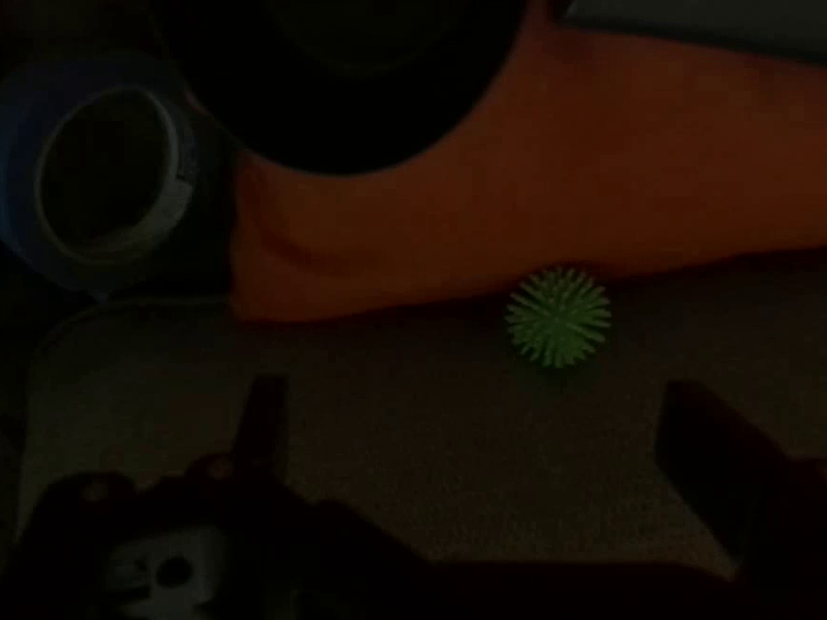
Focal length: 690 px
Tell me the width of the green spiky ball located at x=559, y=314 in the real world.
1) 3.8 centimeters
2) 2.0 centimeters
1
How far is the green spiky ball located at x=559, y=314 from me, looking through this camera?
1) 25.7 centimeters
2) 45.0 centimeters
1
